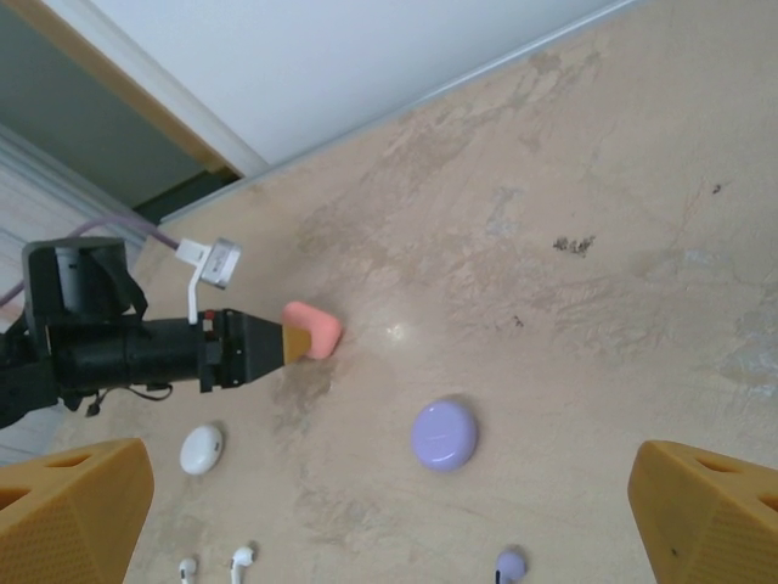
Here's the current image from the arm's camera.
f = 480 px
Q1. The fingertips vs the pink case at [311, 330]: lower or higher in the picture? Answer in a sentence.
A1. In the picture, the fingertips appear lower than the pink case at [311, 330].

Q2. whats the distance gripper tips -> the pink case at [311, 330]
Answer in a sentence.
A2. I estimate 36.6 cm.

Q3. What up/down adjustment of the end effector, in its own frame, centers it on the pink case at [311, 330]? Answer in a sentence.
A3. Move 16.6 cm down.

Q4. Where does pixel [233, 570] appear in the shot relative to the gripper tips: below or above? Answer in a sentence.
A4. Pixel [233, 570] appears below the gripper tips in the shot.

